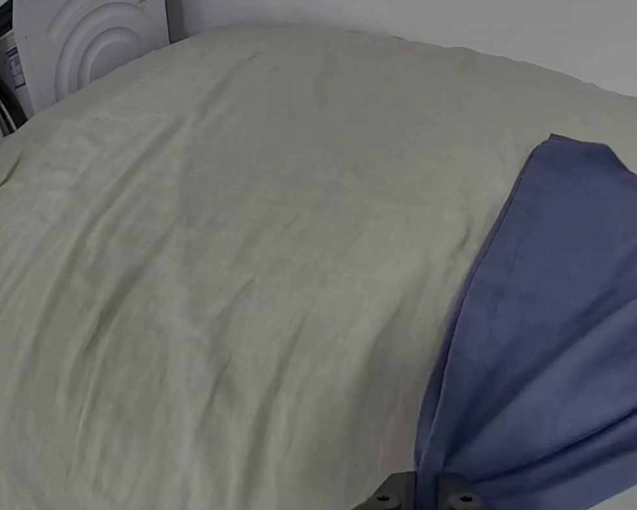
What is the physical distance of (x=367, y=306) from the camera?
0.755 feet

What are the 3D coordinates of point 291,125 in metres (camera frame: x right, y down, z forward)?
(-0.037, -0.150, 0.421)

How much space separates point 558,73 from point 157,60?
0.992m

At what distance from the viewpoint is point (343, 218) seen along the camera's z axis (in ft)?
0.967

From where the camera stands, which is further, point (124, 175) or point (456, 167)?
point (124, 175)

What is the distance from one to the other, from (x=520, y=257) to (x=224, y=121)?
38.1 cm

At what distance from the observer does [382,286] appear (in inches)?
9.49

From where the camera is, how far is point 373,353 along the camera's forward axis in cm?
20.6

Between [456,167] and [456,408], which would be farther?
[456,167]

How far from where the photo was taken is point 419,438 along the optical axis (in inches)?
6.45

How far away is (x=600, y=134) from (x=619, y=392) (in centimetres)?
47.4

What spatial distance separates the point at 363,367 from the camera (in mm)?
200

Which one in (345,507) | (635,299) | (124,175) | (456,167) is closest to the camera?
(345,507)

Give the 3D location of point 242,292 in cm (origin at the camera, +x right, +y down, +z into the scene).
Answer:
(-5.2, 2.4, 24.9)

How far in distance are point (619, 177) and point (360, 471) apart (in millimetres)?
386

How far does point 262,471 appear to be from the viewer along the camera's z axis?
6.42 inches

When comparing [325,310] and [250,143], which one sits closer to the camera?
[325,310]

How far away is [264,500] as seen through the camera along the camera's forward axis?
15.3 cm

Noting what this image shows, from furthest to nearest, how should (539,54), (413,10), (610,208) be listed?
(413,10) > (539,54) > (610,208)

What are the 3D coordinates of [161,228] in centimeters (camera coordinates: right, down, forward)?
(-13.7, -2.6, 30.8)

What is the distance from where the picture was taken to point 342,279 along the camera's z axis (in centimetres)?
24.9

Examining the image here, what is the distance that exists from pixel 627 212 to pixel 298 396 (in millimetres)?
326

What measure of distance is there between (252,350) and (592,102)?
30.24 inches
